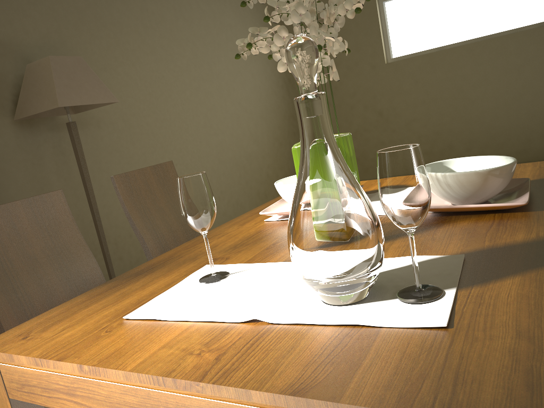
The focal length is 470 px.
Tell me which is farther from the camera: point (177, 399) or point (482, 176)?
point (482, 176)

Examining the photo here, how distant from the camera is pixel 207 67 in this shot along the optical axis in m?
5.20

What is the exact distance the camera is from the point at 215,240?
1.40 meters

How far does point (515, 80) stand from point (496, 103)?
1.07 ft

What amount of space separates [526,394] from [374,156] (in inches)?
251

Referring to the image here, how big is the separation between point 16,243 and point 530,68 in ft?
19.1

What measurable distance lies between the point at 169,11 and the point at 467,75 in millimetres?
3638

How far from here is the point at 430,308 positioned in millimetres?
687

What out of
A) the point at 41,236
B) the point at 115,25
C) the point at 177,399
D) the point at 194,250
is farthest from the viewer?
the point at 115,25

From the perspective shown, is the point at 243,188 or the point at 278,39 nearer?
the point at 278,39

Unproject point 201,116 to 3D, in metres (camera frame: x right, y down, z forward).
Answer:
(-0.75, -0.94, 5.03)

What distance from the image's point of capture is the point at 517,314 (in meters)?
0.63

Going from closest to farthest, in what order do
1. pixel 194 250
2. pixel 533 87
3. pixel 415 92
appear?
pixel 194 250 → pixel 533 87 → pixel 415 92

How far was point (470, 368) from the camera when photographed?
0.53m

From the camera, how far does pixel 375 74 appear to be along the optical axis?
6.37 m

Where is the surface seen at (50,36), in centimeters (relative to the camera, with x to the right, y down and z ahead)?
(-167, -127, 356)

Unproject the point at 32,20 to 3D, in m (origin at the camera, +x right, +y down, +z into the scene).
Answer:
(-1.75, -1.34, 3.44)

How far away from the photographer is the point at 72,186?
3619mm

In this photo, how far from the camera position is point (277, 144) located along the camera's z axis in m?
6.39

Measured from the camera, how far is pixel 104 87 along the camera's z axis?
10.8ft

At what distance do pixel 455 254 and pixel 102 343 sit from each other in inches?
26.0

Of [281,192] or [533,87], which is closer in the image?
[281,192]

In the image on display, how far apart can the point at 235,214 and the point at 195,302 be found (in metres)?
4.52
